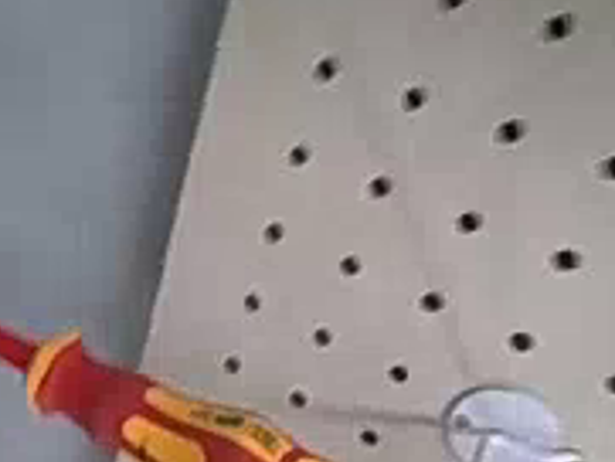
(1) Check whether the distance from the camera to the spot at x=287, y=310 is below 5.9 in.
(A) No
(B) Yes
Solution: (A)
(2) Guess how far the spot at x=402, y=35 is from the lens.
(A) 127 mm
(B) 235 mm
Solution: (B)
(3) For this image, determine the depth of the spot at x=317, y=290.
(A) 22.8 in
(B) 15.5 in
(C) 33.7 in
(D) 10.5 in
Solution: (D)
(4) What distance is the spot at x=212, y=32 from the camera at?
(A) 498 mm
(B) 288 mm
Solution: (B)
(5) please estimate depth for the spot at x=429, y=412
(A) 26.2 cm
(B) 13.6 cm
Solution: (A)
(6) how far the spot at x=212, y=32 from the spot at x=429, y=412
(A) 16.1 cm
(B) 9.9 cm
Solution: (A)
